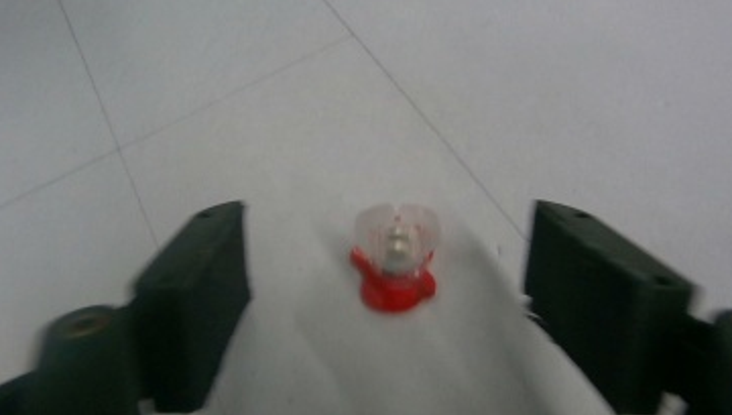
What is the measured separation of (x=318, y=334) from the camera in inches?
4.61

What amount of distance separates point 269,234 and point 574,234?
8.2 cm

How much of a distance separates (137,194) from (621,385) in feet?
0.441

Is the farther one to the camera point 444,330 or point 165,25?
point 165,25

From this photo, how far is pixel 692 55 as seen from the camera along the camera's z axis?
15.2cm

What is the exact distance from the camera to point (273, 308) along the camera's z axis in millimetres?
120

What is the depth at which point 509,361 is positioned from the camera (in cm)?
11.2

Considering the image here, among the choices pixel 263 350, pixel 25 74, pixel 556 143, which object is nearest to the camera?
pixel 263 350

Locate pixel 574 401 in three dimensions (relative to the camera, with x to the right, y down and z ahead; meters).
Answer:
(0.050, 0.047, 0.108)

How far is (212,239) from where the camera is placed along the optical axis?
0.078 metres

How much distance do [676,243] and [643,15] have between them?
0.287ft

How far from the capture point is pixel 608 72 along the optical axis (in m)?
0.150

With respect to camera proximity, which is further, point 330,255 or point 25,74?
point 25,74

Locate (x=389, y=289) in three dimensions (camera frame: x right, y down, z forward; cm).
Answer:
(0.6, 2.2, 11.7)

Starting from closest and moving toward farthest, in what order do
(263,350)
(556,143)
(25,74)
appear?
(263,350) < (556,143) < (25,74)

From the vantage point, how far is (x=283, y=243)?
0.421 feet

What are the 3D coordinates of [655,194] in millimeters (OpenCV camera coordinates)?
(83, -4, 130)

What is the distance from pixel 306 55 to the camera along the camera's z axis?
0.521ft

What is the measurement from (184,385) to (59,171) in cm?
11.3

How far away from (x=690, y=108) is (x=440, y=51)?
0.081 meters

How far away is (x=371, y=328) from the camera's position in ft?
0.385

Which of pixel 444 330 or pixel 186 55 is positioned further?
pixel 186 55
